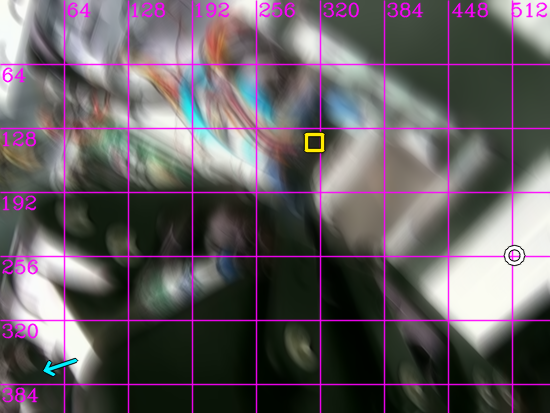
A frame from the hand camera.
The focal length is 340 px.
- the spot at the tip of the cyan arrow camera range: 13 inches
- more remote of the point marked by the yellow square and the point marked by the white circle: the point marked by the white circle
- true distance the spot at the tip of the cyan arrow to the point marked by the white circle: 20 inches
